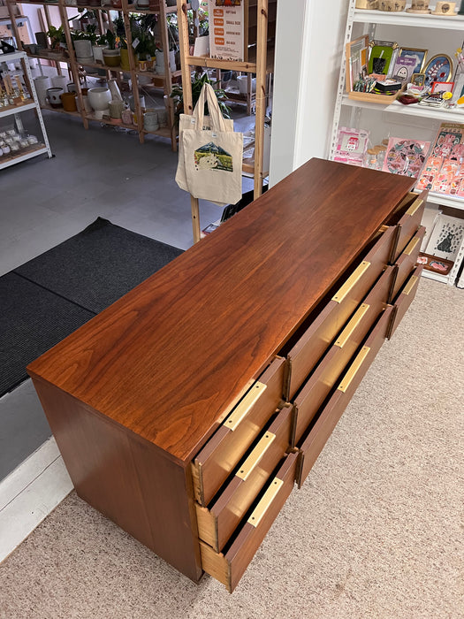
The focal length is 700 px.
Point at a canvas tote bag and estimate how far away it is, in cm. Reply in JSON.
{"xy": [213, 156], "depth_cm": 319.5}
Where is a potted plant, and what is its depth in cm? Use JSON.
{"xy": [196, 94], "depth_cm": 425.8}
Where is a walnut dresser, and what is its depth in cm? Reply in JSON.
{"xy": [233, 364], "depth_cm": 193.7}
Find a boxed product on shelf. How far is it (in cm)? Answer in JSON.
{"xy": [351, 145], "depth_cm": 339.1}
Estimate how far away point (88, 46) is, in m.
5.473
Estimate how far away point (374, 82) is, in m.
3.161
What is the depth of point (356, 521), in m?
2.383
